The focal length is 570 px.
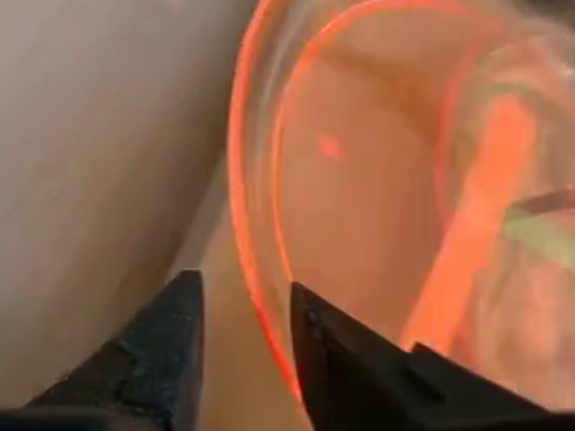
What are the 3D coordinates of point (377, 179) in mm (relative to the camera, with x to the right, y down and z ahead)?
(29, -12, 196)

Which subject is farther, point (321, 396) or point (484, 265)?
point (484, 265)

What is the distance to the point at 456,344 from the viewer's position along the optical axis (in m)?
0.187

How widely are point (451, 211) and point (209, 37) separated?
0.100 meters

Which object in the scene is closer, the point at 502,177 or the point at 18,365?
the point at 18,365

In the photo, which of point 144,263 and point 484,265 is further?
point 484,265

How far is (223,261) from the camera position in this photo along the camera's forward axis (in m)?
0.172

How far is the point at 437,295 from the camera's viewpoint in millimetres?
193

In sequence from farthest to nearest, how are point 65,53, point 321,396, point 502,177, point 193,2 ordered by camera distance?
1. point 502,177
2. point 193,2
3. point 65,53
4. point 321,396

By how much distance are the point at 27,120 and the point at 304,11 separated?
0.088 m

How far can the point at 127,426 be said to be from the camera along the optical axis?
0.139ft

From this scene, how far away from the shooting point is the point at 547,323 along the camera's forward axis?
20.4cm

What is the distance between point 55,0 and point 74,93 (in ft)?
0.093

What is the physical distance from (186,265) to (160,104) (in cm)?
5.0

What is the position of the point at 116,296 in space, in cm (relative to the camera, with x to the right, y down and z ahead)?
(-4.7, 2.2, 15.1)

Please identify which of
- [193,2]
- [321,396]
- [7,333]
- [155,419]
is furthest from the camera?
[193,2]

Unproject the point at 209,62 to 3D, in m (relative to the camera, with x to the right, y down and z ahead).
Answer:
(-0.026, -0.051, 0.187)

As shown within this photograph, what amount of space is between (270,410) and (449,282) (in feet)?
0.232

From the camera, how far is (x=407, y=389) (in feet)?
0.222

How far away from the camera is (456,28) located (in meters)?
0.209

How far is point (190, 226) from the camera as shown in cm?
17.1

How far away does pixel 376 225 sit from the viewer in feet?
0.627

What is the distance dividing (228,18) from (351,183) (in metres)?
0.071
